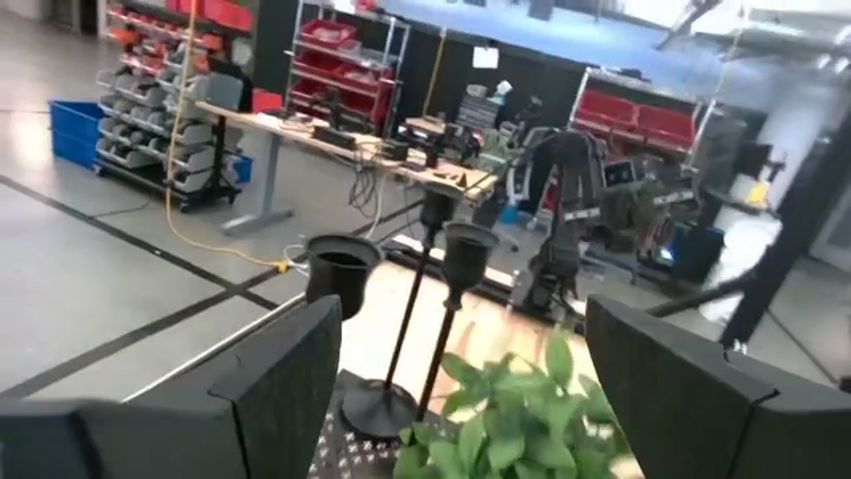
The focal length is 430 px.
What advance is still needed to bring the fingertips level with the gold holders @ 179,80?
I can't see the gold holders here.
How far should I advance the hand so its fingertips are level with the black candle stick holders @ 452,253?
About 0.111 meters along the axis.
